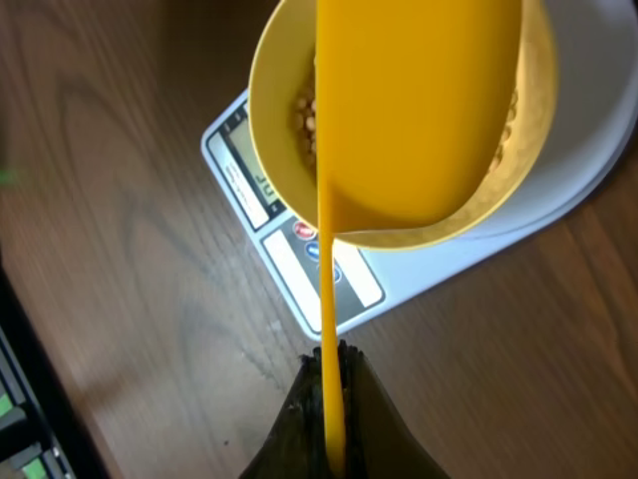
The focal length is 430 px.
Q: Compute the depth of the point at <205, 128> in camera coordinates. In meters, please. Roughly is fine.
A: 0.29 meters
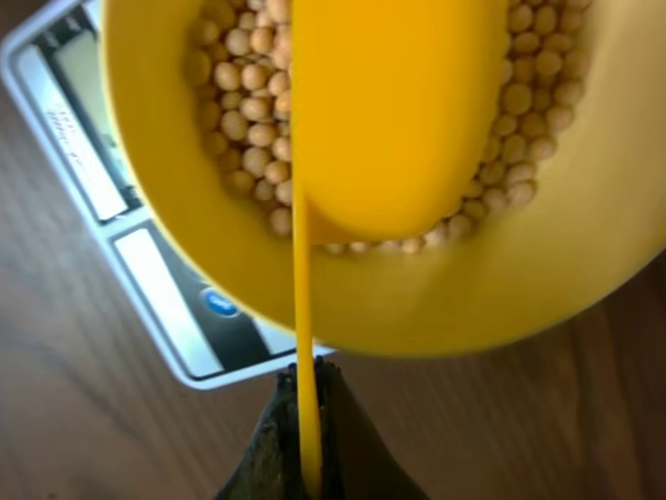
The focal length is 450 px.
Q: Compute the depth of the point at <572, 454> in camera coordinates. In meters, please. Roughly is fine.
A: 0.20 meters
